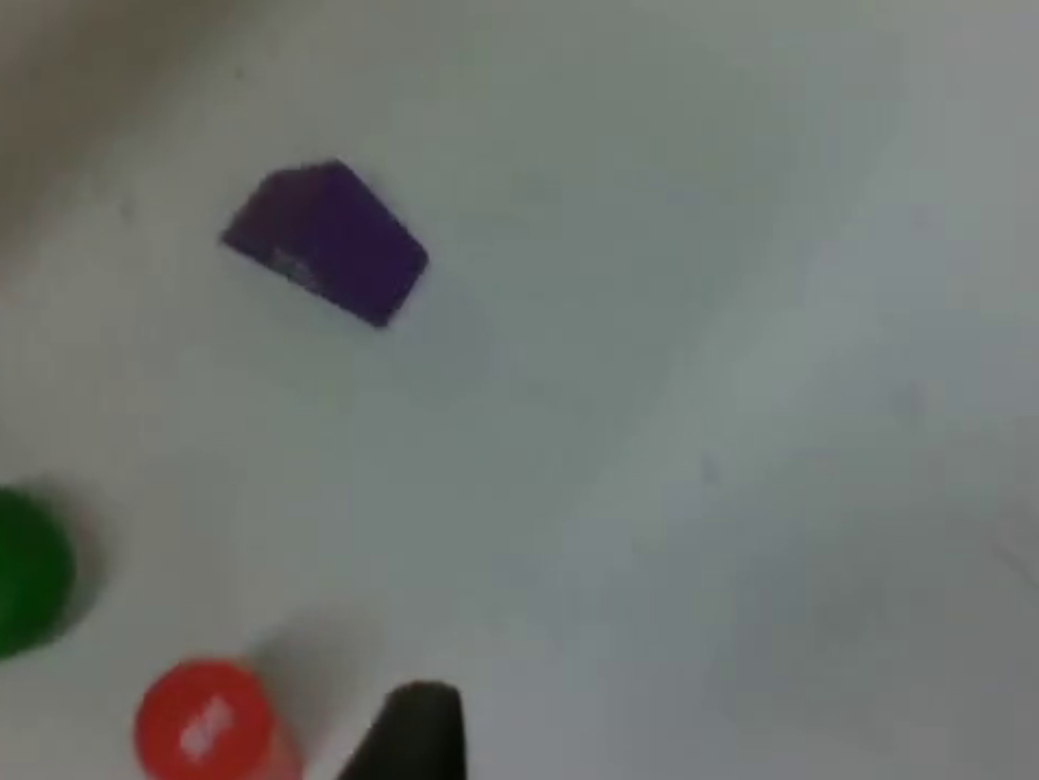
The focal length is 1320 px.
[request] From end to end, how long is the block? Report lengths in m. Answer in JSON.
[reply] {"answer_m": 0.06}
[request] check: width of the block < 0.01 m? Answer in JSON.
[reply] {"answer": false}
